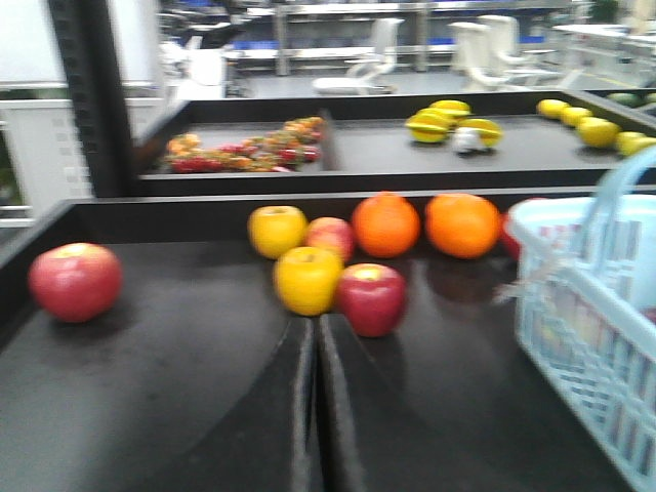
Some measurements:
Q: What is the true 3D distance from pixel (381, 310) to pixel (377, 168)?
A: 60.8 cm
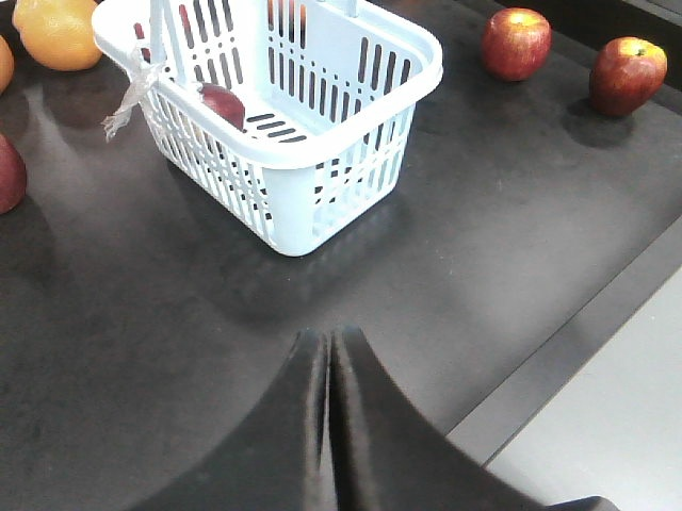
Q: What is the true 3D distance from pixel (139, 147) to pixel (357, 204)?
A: 25.2 cm
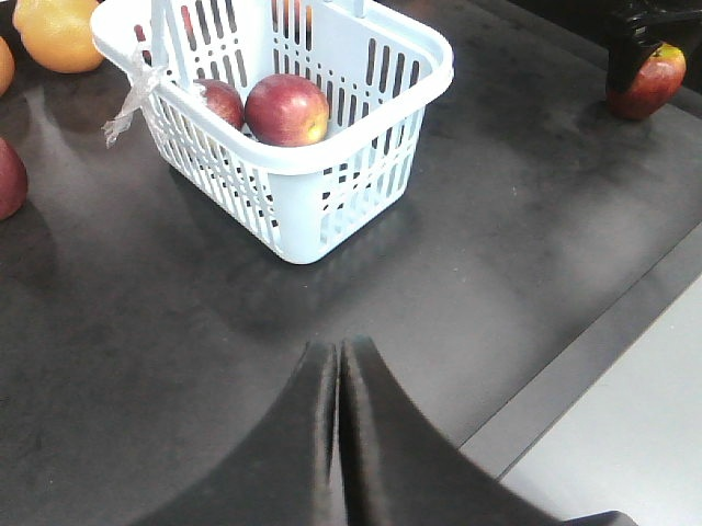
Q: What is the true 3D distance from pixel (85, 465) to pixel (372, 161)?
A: 29.6 cm
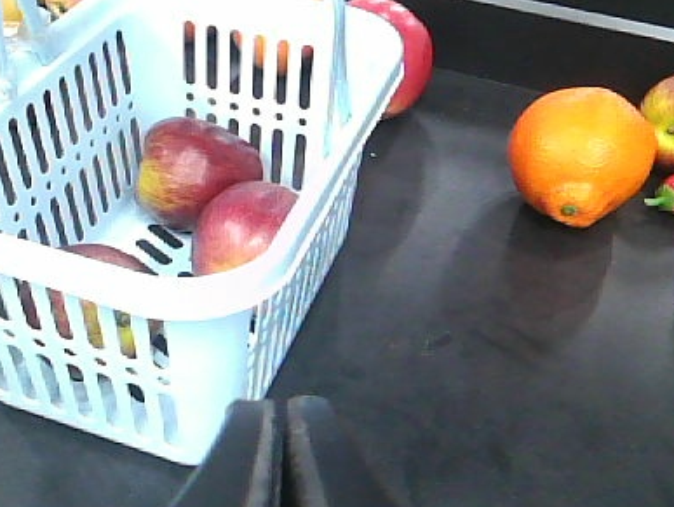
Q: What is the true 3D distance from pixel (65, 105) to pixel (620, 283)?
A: 37.1 cm
